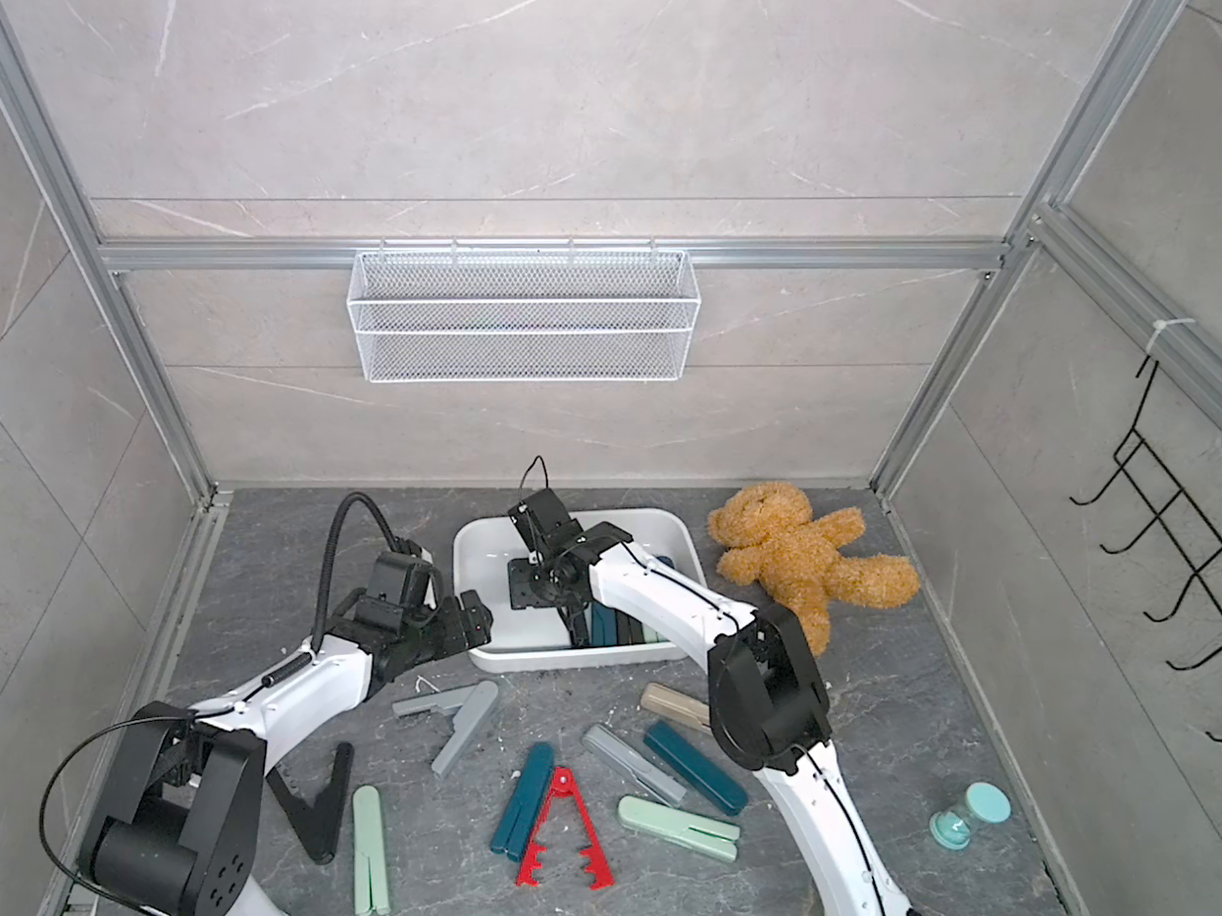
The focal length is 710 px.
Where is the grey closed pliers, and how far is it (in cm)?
(659, 783), 86.5 cm
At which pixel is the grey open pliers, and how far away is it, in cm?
(475, 702), 95.3 cm
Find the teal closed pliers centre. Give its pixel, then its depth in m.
(526, 808), 0.858 m
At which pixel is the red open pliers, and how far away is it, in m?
(562, 785), 0.875 m
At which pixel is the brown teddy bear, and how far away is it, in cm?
(772, 535), 107.0 cm
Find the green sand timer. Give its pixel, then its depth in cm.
(984, 801), 79.3 cm
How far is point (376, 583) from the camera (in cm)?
72.8
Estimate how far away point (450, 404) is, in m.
1.147
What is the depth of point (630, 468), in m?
1.257
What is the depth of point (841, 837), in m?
0.641
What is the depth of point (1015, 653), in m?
0.964
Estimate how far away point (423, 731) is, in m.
0.949
